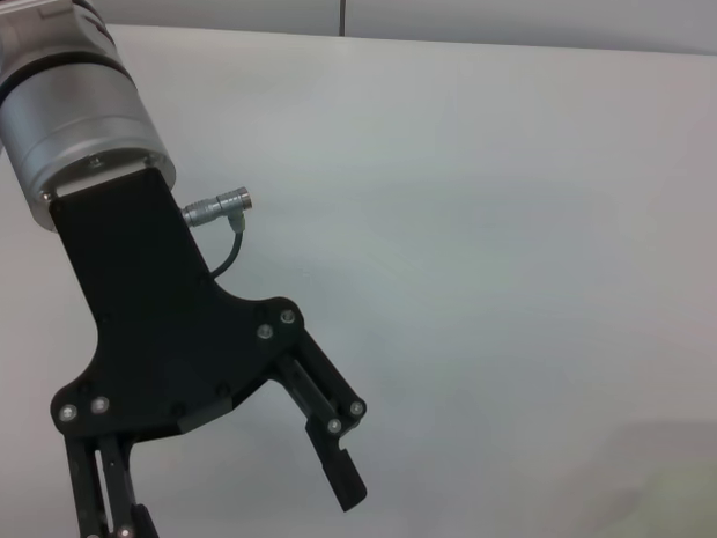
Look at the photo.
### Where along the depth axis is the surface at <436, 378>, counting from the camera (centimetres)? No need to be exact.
It's roughly 41 centimetres from the lens.

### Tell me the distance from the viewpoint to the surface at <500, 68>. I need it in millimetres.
It's about 581 millimetres away.

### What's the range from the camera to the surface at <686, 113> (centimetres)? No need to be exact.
It's roughly 56 centimetres from the lens.

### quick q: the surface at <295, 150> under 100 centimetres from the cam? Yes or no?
Yes

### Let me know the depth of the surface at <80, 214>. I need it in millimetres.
The depth is 225 millimetres.

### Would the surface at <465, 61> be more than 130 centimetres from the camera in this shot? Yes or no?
No

